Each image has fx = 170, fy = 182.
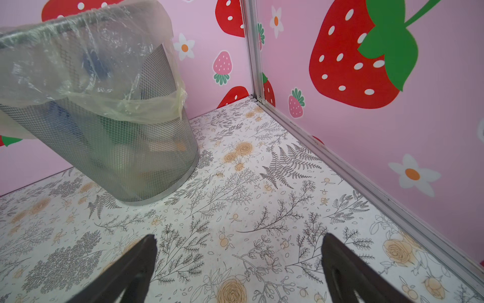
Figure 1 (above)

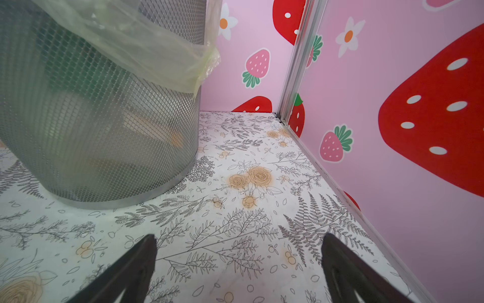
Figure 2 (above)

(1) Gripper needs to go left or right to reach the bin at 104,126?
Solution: left
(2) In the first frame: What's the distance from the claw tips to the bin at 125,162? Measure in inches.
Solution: about 10.3 inches
